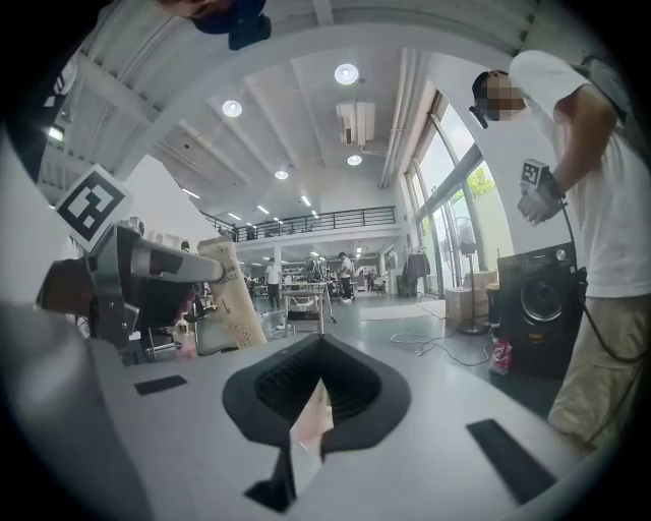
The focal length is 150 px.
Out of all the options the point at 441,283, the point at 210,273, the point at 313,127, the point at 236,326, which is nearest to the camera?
the point at 210,273

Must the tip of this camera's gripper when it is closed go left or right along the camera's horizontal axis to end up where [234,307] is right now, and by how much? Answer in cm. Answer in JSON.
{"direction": "left", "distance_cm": 10.2}

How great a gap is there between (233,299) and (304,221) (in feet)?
21.750

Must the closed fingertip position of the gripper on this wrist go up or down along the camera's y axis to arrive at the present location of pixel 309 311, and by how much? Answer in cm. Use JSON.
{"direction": "down", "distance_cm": 51.3}

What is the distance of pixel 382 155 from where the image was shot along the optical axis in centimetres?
451.4

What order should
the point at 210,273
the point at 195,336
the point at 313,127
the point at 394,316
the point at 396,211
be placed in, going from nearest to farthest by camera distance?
the point at 210,273, the point at 195,336, the point at 394,316, the point at 313,127, the point at 396,211

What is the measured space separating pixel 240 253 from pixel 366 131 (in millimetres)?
6961

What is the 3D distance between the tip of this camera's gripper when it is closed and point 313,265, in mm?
2262

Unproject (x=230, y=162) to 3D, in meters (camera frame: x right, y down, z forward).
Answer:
(-3.891, -4.034, 5.196)

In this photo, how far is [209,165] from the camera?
16.605 ft

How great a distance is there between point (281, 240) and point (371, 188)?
4364mm

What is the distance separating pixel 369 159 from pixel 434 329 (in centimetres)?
595.6

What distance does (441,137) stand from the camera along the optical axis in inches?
87.49

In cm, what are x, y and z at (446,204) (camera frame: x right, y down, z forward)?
(275.9, -125.2, 284.2)

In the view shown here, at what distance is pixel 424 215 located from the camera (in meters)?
3.903

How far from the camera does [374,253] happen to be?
6.543 metres

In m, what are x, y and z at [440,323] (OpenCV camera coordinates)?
(1.745, 0.954, 1.881)

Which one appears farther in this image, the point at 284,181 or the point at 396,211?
the point at 284,181

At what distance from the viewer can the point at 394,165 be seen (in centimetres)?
460.2

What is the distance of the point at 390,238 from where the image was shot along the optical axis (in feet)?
18.891

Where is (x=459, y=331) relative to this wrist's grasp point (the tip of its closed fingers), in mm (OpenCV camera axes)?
(1724, 862, 1370)

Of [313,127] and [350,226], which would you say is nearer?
[313,127]

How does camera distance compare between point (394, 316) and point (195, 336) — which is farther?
point (394, 316)

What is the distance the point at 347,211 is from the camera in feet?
19.568

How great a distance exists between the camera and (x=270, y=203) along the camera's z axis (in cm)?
730.0

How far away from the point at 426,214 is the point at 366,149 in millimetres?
2960

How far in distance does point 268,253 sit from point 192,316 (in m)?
5.692
